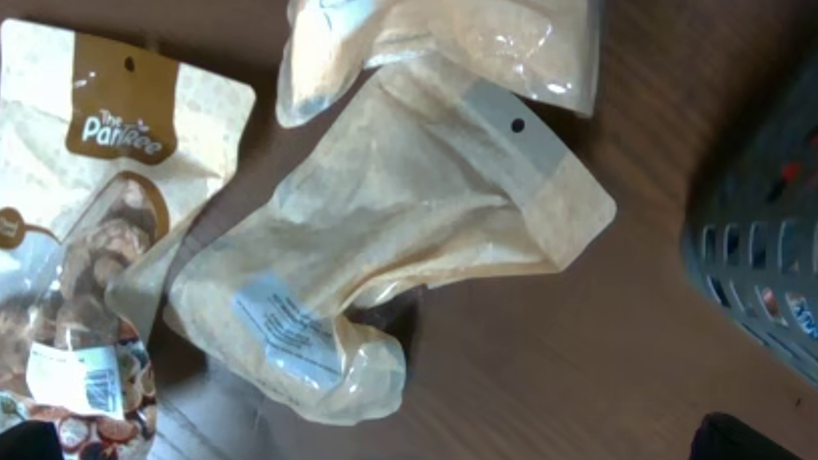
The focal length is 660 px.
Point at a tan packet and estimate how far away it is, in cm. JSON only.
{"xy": [441, 195], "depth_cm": 33.6}
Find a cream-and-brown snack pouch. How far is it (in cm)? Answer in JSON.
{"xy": [119, 125], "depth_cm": 36.2}
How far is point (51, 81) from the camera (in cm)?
36.1
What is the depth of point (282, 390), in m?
0.334
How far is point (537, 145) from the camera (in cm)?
34.3
